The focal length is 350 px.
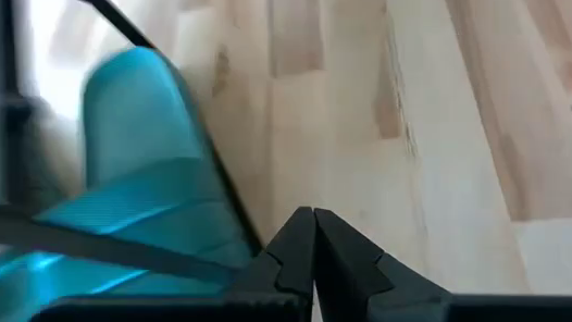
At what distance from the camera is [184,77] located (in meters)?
0.315

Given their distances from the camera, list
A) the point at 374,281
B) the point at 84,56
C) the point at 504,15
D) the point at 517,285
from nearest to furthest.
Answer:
the point at 374,281 < the point at 517,285 < the point at 504,15 < the point at 84,56

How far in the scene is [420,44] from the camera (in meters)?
0.253

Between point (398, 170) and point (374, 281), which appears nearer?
point (374, 281)

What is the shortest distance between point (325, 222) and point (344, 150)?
14.6cm

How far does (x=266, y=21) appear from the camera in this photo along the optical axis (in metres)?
0.316

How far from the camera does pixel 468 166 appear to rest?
0.668 ft

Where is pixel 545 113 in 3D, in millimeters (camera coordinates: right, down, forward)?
(152, -28, 204)

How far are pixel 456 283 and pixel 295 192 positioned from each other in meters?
0.105

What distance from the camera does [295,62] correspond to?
282mm

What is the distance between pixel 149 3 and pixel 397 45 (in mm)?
282

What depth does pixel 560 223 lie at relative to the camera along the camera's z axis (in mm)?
176

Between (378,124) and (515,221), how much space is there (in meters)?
0.096

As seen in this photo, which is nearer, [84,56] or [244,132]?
[244,132]

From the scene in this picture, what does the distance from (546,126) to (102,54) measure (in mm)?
393

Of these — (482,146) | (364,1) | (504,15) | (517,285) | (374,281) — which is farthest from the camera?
(364,1)

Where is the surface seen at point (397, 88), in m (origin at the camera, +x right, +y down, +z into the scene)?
(0.077, -0.050, 0.242)

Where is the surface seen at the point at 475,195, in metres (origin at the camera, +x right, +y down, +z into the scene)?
(0.106, 0.019, 0.195)

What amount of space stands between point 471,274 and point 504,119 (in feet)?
0.316

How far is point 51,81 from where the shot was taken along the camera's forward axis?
1.234 feet

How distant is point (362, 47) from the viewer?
268mm

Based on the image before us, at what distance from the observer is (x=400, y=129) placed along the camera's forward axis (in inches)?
8.95
